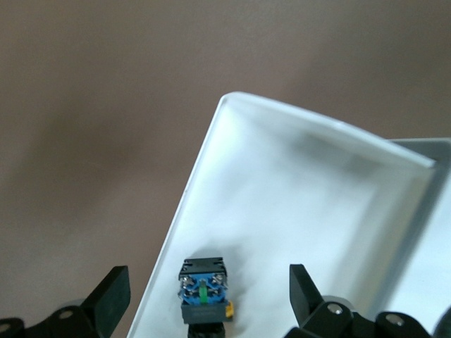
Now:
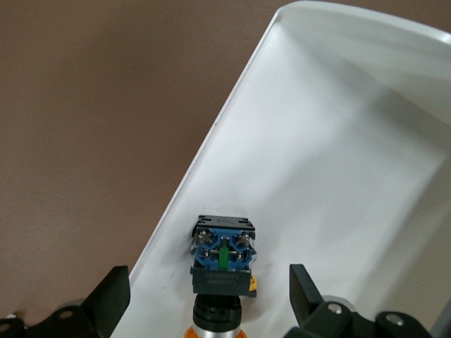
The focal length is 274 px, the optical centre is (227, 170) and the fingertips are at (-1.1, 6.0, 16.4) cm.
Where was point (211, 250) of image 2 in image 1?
[193, 290]
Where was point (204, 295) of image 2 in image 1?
[194, 324]
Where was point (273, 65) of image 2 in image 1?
[227, 136]
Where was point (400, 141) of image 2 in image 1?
[340, 182]
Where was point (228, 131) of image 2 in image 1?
[198, 193]
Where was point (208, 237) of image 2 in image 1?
[190, 281]
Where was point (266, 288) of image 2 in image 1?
[242, 311]
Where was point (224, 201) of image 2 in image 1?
[203, 246]
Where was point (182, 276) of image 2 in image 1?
[176, 310]
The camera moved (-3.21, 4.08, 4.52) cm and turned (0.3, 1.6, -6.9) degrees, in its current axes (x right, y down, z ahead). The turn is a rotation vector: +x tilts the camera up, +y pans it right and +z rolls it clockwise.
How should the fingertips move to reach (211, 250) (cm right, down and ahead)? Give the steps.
Same point in image 1: (193, 290)
Lens distortion: small
With the camera's turn undone = (193, 290) rotated by (-0.3, -1.6, 6.9) degrees = (171, 287)
Shift in x = 171 − 211 = -40 px
Pixels from centre = 171 − 227 = -56 px
Depth = (focal length × move right − pixels from centre × move ahead) ÷ shift = (274 × (-3.21) − (-56) × 4.52) ÷ (-40) = (-879.54 − (-253.12)) ÷ (-40) = -626.42 ÷ (-40) = 15.7 cm
Right of the camera = (x − centre x) × depth ÷ focal length = (211 − 227) × 15.7 ÷ 274 = -0.9 cm
Down from the camera = (y − centre y) × depth ÷ focal length = (250 − 170) × 15.7 ÷ 274 = 4.6 cm
Offset = (right, down, depth) − fingertips = (-0.9, 4.6, 15.7) − (-1.1, 6.0, 16.4) = (0.2, -1.4, -0.7) cm
Would closing now pinch that exact spot? maybe
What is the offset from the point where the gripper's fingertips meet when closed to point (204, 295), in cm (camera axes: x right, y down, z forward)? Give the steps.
Same point in image 1: (194, 324)
Lens distortion: small
With the camera's turn undone = (194, 324) rotated by (-0.3, -1.6, 6.9) degrees = (168, 321)
Shift in x = 168 − 204 = -36 px
Pixels from centre = 168 − 227 = -59 px
Depth = (focal length × move right − pixels from centre × move ahead) ÷ shift = (274 × (-3.21) − (-59) × 4.52) ÷ (-36) = (-879.54 − (-266.68)) ÷ (-36) = -612.86 ÷ (-36) = 17.0 cm
Right of the camera = (x − centre x) × depth ÷ focal length = (204 − 227) × 17.0 ÷ 274 = -1.4 cm
Down from the camera = (y − centre y) × depth ÷ focal length = (295 − 170) × 17.0 ÷ 274 = 7.8 cm
Offset = (right, down, depth) − fingertips = (-1.4, 7.8, 17.0) − (-1.1, 6.0, 16.4) = (-0.3, 1.8, 0.6) cm
Would closing now pinch that exact spot? no
